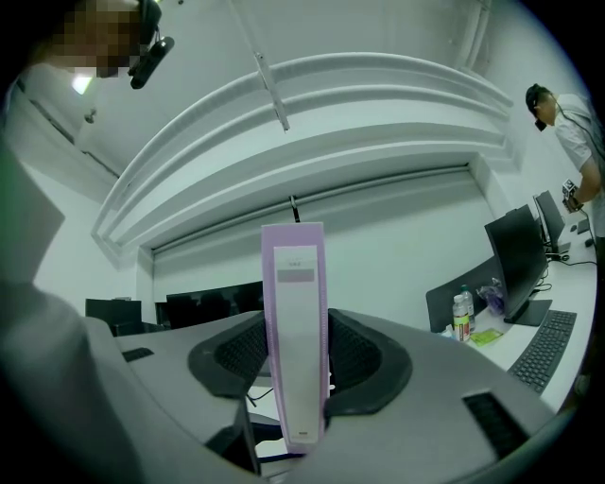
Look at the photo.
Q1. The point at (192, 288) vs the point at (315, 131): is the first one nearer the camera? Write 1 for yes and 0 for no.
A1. 0

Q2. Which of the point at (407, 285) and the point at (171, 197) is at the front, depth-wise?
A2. point at (407, 285)

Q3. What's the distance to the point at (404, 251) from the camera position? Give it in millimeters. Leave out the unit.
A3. 790

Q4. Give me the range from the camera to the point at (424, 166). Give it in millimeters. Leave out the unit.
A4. 857

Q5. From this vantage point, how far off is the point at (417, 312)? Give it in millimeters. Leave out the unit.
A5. 673

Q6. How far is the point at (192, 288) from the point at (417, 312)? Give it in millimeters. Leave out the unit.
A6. 1683

